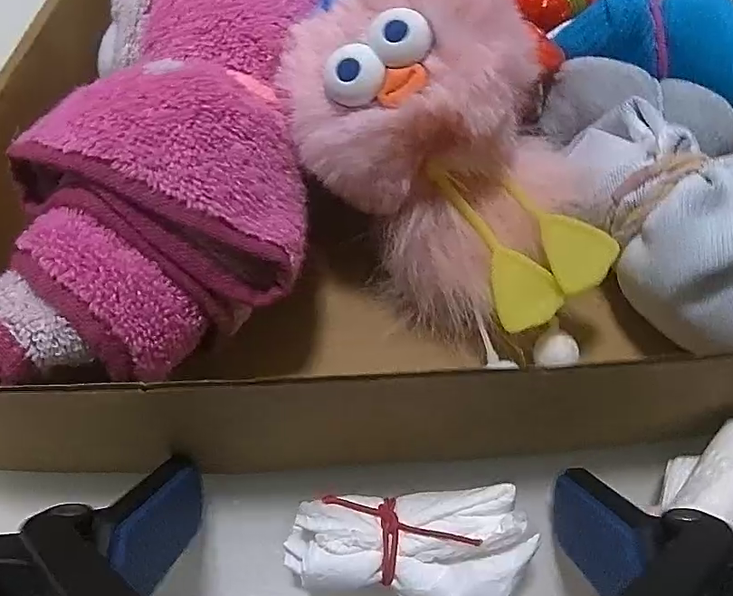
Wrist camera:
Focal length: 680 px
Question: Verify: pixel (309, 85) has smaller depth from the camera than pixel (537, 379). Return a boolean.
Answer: False

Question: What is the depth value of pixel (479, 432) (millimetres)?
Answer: Approximately 149 mm

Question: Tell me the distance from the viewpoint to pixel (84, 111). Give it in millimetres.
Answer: Approximately 139 mm

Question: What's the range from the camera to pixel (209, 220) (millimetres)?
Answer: Approximately 137 mm

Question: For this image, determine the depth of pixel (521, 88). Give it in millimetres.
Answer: Approximately 157 mm

